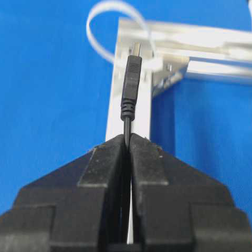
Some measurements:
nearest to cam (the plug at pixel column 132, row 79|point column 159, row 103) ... the plug at pixel column 132, row 79
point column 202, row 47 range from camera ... 26.1 cm
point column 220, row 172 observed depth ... 24.1 cm
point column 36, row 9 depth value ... 31.1 cm
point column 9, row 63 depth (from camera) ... 27.7 cm
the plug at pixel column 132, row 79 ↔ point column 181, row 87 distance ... 13.4 cm
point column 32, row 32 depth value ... 29.6 cm
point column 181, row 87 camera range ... 27.7 cm
